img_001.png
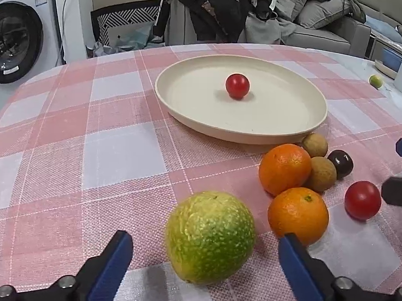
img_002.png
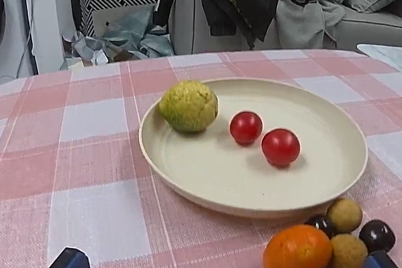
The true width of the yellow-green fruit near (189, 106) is 59 millimeters.
